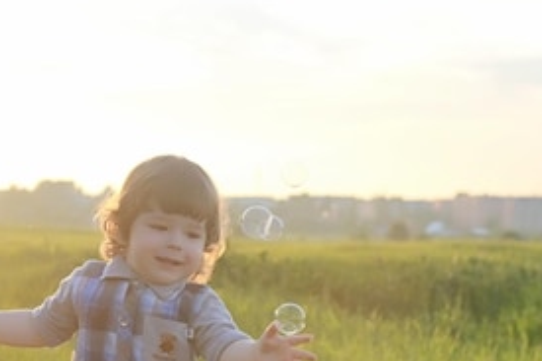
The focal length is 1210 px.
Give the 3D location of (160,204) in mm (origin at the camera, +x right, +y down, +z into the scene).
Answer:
(-348, 75, 3807)

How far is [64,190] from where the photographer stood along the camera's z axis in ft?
67.3

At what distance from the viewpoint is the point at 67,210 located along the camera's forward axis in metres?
18.3

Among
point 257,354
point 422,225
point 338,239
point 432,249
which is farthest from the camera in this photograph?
point 422,225

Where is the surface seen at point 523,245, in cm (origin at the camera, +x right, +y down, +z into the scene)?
(759, 198, 3714)

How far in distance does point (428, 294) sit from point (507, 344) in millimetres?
5346

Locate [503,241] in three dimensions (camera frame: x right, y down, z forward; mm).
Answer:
(7918, 2102, 41992)

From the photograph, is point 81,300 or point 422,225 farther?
point 422,225

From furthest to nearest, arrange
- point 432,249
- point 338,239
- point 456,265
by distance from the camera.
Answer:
point 338,239
point 432,249
point 456,265

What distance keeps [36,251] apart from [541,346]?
603 inches

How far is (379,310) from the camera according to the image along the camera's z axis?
17.9m

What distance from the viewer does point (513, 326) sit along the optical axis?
48.9 feet

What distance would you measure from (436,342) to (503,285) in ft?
22.3

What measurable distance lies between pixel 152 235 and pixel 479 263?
1943 centimetres

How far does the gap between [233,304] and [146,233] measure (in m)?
11.9

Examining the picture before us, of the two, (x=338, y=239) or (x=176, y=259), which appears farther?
(x=338, y=239)

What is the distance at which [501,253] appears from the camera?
29.8 metres

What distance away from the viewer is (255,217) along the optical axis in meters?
6.08

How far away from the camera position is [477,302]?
17.8 m

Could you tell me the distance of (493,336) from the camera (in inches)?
546

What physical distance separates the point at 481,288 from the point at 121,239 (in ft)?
48.5

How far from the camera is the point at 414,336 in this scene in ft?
43.5

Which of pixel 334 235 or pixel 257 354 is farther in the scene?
pixel 334 235
